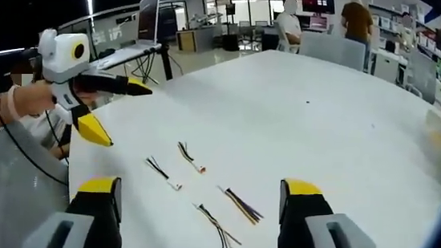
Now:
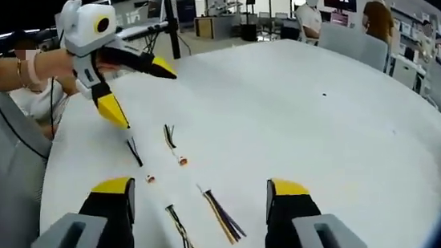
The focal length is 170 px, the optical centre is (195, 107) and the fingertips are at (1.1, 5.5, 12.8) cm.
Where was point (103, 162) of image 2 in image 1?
[129, 178]
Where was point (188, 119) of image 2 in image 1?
[197, 134]
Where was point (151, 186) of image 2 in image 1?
[180, 192]
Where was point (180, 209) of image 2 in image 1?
[209, 206]
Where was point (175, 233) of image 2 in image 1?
[210, 225]
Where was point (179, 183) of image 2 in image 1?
[202, 187]
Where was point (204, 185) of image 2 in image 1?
[224, 186]
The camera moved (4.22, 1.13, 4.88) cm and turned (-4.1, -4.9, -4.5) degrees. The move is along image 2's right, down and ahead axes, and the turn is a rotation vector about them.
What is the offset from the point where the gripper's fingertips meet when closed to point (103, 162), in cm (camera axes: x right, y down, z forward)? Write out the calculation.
In image 1: (129, 178)
Lens distortion: too large to triangulate
Estimated depth ~ 22.4 cm
Right of the camera ~ -14.1 cm
Down from the camera ~ 8.4 cm
Offset = (right, down, depth) - fingertips = (-14.1, 8.4, 22.4) - (1.1, 5.5, 12.8) = (-15.2, 2.9, 9.6) cm
Between the fingers? no
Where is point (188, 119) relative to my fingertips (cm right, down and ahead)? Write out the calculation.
In image 1: (197, 134)
Lens distortion: small
Without the rotation = (197, 134) rotated by (4.1, 4.9, 4.5) degrees = (210, 122)
Disparity in x = 210 - 188 = 22 px
Pixels from centre = 210 - 195 = 15 px
Depth = (focal length * move right - pixels from centre * move ahead) / disparity = (170 * 4.22 - 15 * 4.88) / 22 = (717.4 - 73.2) / 22 = 644.2 / 22 = 29.3 cm
Right of the camera ~ -1.2 cm
Down from the camera ~ 1.9 cm
Offset = (right, down, depth) - fingertips = (-1.2, 1.9, 29.3) - (1.1, 5.5, 12.8) = (-2.3, -3.6, 16.5) cm
Between the fingers? no
